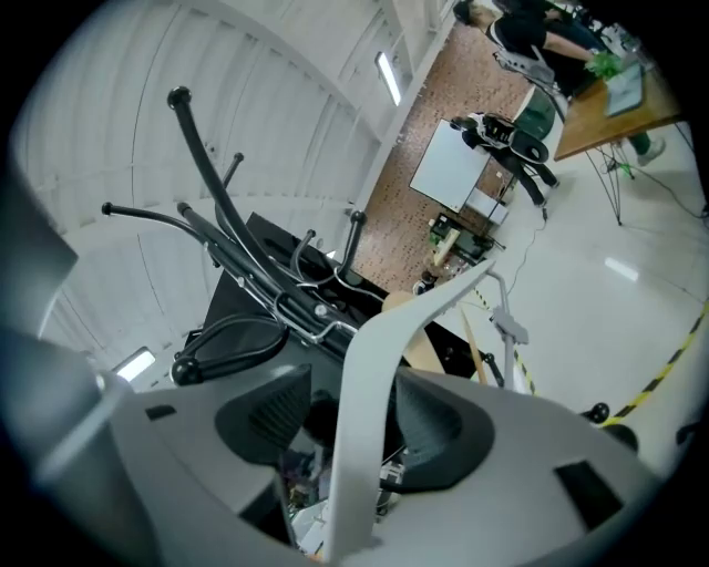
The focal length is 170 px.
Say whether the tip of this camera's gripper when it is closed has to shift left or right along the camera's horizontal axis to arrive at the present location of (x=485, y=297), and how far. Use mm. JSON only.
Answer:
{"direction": "right", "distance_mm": 1785}

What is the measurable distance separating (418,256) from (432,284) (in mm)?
726

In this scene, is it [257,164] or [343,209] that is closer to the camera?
[257,164]

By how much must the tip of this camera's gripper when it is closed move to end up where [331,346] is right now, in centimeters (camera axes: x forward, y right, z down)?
(6.2, -1.6, 1.5)

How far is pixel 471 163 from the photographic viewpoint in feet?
6.036

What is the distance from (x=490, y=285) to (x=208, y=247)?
2726 millimetres

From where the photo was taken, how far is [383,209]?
341.4 centimetres

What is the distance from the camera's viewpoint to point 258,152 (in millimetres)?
1305

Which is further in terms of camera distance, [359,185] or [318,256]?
[359,185]

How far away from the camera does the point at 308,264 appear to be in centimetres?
39.8

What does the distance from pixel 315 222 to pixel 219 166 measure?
6.222ft

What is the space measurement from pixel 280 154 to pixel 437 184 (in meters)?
2.189

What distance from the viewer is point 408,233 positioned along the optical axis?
336.8cm

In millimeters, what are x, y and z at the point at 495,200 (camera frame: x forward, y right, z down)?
(2218, 2457, -1389)

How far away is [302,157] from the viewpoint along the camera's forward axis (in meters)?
1.850

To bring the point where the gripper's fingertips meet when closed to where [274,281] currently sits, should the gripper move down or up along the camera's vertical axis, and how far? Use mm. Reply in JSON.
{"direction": "up", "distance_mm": 52}

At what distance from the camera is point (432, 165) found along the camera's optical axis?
2.106 m

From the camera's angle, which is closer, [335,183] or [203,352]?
[203,352]

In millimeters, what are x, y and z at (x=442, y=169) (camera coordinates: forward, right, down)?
(2067, 1333, -1668)

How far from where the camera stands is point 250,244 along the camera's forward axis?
0.510 feet

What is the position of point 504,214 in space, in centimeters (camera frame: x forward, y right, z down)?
(220.1, 261.1, -115.9)

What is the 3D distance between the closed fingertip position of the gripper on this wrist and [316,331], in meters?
0.068

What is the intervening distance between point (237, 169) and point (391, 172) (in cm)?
287.1

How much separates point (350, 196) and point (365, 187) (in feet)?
1.218

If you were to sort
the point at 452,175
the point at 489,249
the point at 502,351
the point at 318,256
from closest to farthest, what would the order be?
the point at 318,256 → the point at 502,351 → the point at 452,175 → the point at 489,249

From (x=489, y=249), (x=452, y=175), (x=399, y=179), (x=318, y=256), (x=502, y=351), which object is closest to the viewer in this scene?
(x=318, y=256)

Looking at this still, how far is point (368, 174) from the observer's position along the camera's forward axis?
3.240 m
